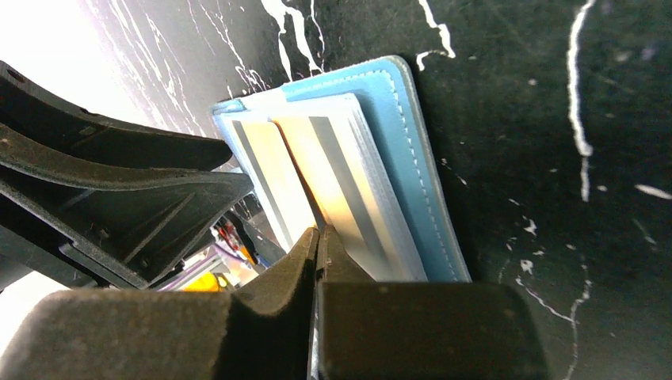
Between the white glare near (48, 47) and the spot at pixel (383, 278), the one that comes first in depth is the spot at pixel (383, 278).
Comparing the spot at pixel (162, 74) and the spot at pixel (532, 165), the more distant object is the spot at pixel (162, 74).
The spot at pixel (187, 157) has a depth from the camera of 8.6 inches.
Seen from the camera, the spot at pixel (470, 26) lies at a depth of 2.6 inches.
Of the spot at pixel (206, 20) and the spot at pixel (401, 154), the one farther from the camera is the spot at pixel (206, 20).
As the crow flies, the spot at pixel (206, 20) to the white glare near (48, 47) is 21.6 inches.
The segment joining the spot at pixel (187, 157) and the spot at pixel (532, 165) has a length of 7.9 inches.
